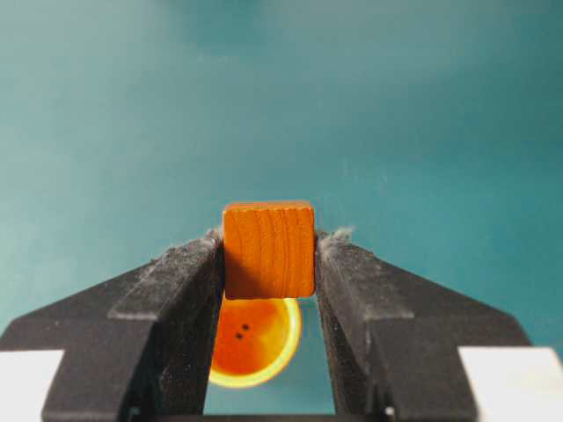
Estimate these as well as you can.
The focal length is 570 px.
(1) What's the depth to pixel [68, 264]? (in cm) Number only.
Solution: 35
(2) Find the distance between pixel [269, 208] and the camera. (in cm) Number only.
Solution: 14
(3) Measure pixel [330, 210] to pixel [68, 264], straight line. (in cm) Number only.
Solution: 16
